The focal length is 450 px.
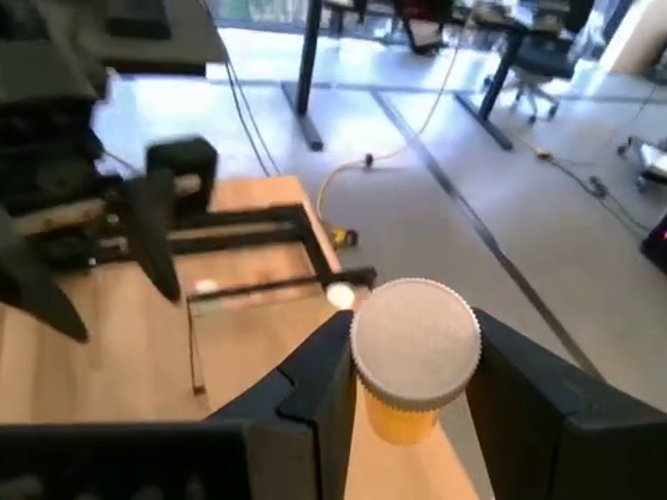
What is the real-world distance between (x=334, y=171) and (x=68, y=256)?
2225mm

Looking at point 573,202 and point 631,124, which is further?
point 631,124

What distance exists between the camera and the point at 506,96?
11.944 ft

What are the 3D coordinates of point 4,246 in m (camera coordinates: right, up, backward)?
(-0.155, 0.002, -0.225)

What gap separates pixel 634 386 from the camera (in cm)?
174.0

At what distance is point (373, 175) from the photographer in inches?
97.89

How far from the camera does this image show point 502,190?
2.637m

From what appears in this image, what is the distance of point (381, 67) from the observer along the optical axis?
3589 mm

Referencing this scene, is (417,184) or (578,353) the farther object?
(417,184)

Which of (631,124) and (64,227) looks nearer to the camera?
(64,227)

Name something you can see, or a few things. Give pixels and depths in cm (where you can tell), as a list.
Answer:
- yellow medicine bottle [399, 413]
- white cap [413, 340]: 8.6 cm

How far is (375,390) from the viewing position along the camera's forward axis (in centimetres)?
8.3

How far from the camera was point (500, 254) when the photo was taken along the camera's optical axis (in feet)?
7.231

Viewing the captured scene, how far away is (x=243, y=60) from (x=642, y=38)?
3.909 metres

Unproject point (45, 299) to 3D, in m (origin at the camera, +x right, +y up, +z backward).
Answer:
(-0.140, -0.024, -0.230)

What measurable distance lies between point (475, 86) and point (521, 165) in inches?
44.04

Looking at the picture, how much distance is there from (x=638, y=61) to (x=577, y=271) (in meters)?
3.577

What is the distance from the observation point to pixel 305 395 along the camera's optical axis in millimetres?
66
